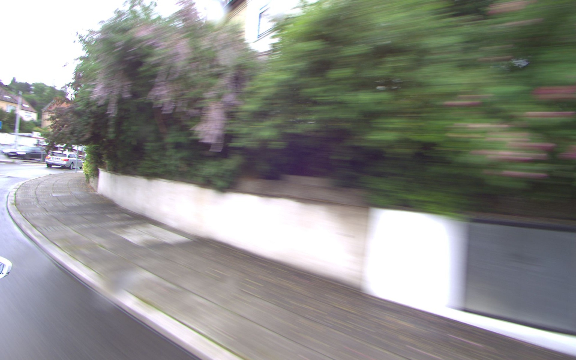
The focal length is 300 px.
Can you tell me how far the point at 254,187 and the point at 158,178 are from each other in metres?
3.23

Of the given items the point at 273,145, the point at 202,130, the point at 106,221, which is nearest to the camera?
the point at 273,145

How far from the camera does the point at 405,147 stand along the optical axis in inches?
141

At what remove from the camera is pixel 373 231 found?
4291 mm

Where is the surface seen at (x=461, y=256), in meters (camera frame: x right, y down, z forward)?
(2.17, 0.83, 3.73)

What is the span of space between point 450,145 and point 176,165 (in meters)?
5.38

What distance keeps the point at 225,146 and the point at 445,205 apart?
163 inches

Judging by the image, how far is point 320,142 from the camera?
18.0 ft

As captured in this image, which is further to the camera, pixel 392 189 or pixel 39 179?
pixel 39 179

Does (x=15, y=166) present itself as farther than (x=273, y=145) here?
Yes

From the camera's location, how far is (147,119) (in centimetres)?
678

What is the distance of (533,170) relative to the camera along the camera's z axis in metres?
3.20

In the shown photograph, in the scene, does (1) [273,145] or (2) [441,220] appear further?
(1) [273,145]

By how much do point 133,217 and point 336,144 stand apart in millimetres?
5991

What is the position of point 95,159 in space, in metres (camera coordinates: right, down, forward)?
(-7.61, -1.07, 11.61)

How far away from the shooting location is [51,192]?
10787 mm

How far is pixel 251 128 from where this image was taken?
16.2 ft

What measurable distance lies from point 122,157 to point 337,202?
22.1ft

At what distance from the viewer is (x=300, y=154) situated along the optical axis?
19.5ft

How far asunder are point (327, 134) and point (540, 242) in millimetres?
2816

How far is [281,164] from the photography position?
222 inches

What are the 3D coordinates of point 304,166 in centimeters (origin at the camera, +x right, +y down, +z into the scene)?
(32, -43, 614)

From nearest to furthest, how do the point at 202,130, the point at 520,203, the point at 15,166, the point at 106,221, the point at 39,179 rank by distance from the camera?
the point at 520,203 < the point at 202,130 < the point at 106,221 < the point at 39,179 < the point at 15,166
